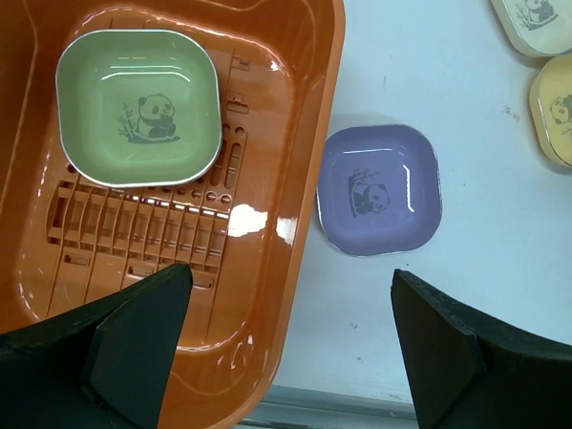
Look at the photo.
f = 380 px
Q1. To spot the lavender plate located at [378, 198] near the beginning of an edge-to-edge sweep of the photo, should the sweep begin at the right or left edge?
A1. right

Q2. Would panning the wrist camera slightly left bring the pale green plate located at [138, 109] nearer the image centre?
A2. yes

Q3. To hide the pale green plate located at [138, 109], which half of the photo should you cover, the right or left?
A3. left

